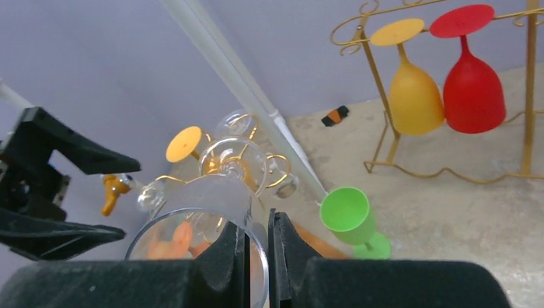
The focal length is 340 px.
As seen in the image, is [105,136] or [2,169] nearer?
[2,169]

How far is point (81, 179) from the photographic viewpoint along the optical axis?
935 mm

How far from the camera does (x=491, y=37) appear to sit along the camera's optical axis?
0.721 m

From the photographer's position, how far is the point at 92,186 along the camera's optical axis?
96.1cm

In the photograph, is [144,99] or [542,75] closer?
[542,75]

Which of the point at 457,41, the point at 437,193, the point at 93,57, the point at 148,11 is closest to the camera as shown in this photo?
the point at 437,193

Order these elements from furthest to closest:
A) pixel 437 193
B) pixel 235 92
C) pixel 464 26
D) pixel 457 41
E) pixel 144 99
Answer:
pixel 144 99
pixel 457 41
pixel 437 193
pixel 235 92
pixel 464 26

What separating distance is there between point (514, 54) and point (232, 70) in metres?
0.647

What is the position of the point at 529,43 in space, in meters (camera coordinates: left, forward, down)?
(-0.353, 0.461, -0.151)

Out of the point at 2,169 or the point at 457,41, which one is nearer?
the point at 2,169

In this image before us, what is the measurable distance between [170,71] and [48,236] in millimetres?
763

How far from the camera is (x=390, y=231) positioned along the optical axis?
2.201 ft

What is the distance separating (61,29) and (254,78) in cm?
57.4

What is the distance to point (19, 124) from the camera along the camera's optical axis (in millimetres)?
322

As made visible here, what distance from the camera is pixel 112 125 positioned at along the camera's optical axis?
103.6 cm

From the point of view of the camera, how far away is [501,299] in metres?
0.032

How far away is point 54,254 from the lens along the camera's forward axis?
1.077 ft

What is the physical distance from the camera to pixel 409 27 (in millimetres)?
477

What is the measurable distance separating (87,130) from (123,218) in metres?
0.286

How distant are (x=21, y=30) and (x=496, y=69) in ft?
3.857

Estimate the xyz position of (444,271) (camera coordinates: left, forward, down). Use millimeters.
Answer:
(-17, 34, 12)

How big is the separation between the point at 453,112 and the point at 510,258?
26.0 cm

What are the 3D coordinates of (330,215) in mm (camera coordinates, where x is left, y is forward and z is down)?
(-101, 591, 106)
